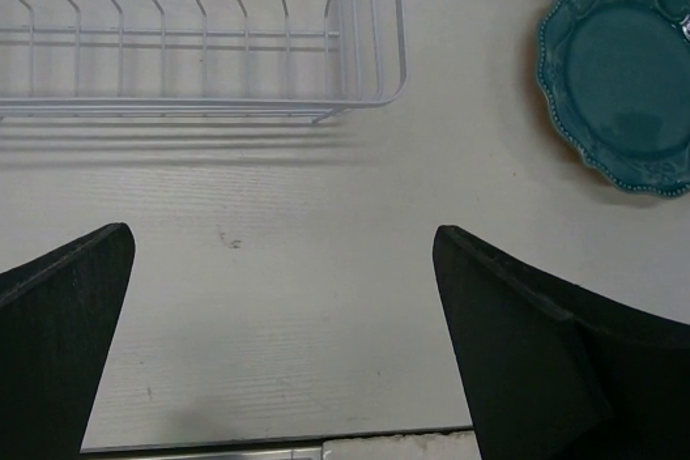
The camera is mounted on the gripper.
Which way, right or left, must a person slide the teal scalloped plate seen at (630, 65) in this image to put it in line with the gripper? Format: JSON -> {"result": "left"}
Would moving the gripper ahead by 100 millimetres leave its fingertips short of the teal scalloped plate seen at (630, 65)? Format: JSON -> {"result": true}
